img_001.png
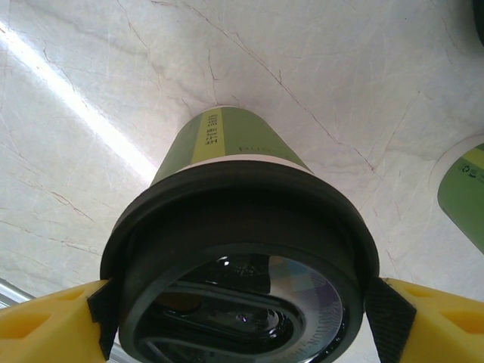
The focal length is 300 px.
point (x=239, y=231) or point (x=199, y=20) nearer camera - Point (x=239, y=231)
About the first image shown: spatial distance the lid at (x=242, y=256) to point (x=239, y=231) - 10 millimetres
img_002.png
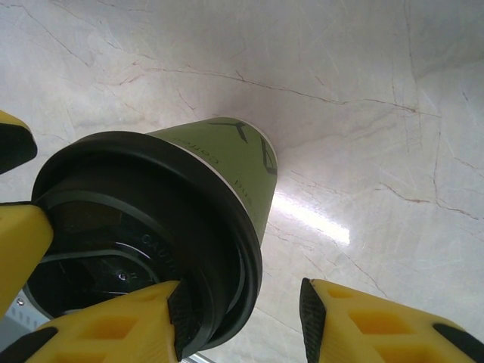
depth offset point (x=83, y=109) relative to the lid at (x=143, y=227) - 135 millimetres
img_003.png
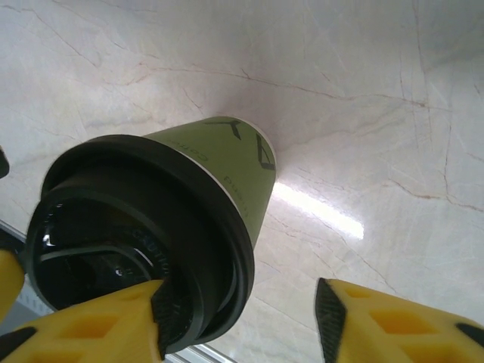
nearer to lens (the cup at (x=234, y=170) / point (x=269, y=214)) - The cup at (x=234, y=170)
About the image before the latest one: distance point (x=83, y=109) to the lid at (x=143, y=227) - 175 millimetres
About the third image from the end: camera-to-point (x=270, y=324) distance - 94 millimetres
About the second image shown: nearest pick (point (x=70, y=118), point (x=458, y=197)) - Point (x=458, y=197)
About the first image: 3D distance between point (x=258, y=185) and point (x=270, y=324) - 48 millimetres
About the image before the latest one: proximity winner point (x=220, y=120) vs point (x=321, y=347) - Point (x=321, y=347)
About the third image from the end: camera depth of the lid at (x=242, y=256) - 77 millimetres
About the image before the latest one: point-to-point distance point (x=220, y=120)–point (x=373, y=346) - 139 millimetres
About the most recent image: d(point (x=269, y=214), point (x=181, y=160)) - 127 millimetres
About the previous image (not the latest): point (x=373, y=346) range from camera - 56 millimetres
